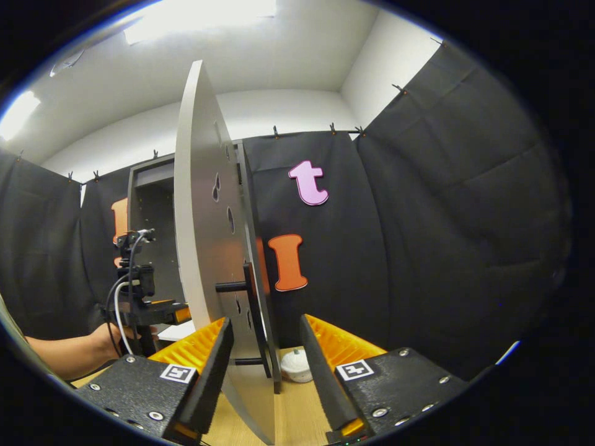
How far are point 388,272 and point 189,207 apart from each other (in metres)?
1.008

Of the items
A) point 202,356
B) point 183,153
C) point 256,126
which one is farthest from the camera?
point 256,126

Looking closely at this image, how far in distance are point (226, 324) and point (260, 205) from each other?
801mm

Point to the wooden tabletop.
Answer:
[299, 415]

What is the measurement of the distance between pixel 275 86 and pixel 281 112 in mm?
537

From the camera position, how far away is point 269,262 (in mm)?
843

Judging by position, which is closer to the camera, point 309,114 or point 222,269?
point 222,269

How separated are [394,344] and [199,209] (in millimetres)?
1157

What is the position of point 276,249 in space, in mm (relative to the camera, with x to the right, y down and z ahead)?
(-92, 134, 860)

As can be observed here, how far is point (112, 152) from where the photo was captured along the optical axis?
3.494 ft

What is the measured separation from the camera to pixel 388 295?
0.885 metres

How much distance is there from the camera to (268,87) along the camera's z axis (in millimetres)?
1559

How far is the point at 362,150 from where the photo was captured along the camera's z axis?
1.118 metres

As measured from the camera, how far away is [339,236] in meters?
0.921

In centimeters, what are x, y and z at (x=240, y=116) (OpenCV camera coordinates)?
(-42.6, -100.4, 136.3)

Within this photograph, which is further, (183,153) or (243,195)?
(243,195)

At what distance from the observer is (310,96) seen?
1594mm

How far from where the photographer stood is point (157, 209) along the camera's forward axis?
0.518 m
